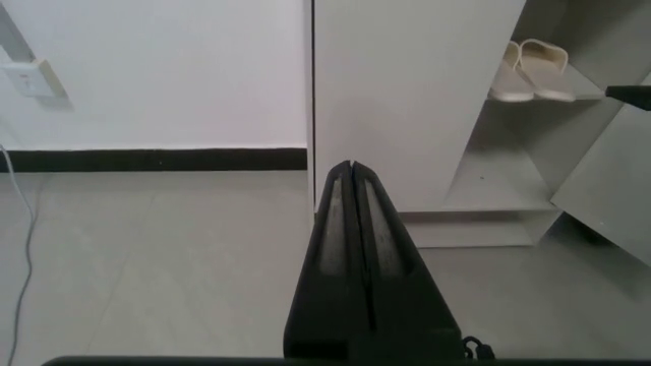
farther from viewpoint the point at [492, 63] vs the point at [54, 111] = point at [54, 111]
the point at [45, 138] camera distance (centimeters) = 65
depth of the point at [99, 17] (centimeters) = 51
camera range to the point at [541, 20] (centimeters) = 52
